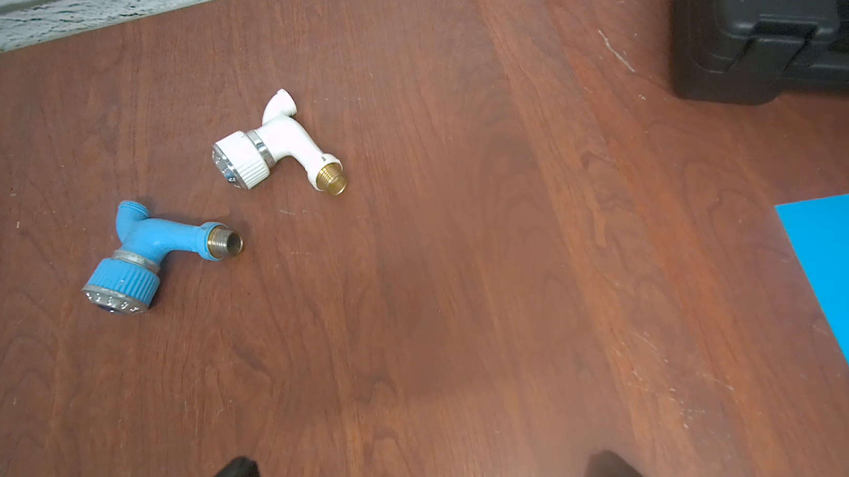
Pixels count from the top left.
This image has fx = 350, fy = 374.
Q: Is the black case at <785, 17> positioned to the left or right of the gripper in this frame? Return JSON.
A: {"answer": "right"}
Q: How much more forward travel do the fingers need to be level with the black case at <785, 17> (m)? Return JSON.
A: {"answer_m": 0.220}
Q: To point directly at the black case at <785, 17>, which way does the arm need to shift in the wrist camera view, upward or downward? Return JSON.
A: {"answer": "up"}
